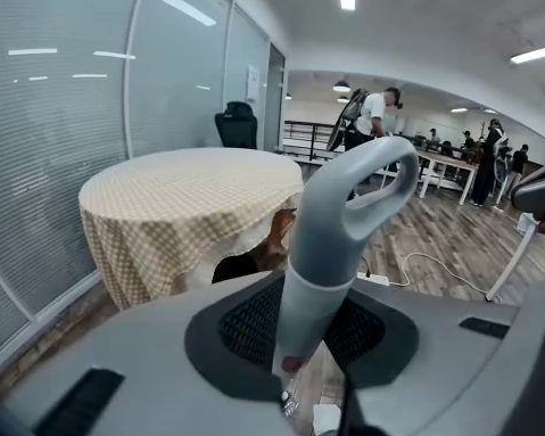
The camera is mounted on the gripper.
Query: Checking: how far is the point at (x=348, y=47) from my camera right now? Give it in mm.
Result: 2115 mm
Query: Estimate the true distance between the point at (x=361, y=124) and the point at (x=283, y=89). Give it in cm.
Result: 232.4 cm
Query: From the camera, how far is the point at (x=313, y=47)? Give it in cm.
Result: 234.7 cm
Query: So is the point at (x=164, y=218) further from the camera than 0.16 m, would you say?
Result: yes
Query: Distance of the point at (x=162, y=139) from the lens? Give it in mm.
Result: 1169 mm
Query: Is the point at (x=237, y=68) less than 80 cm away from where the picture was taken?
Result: no
